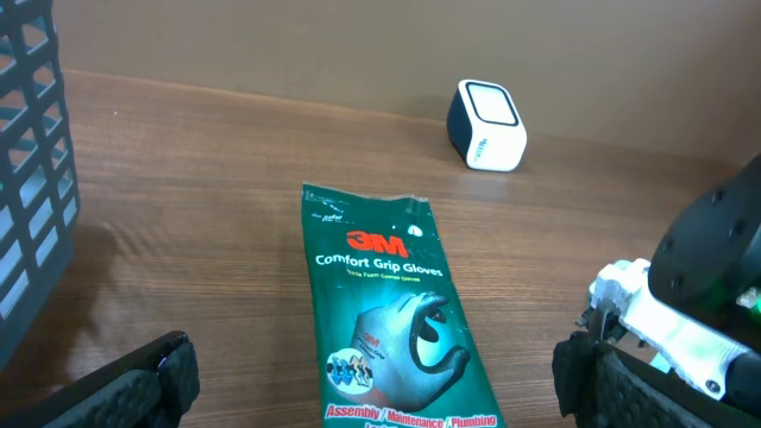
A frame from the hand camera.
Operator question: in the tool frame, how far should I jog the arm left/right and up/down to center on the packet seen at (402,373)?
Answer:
right: 1.4 centimeters / down: 12.9 centimeters
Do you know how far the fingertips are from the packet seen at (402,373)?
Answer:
16.9 centimeters
